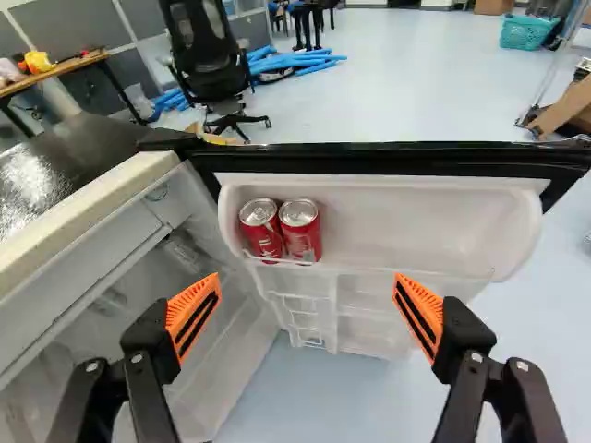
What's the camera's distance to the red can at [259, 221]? about 0.299 m
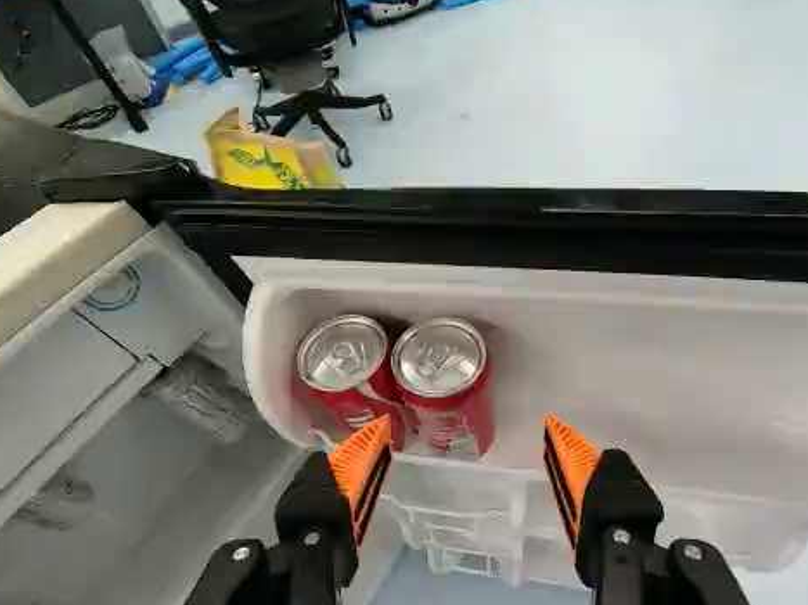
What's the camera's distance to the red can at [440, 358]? about 0.234 m
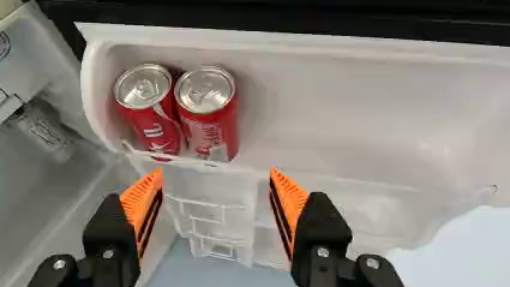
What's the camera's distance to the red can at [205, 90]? about 0.253 m
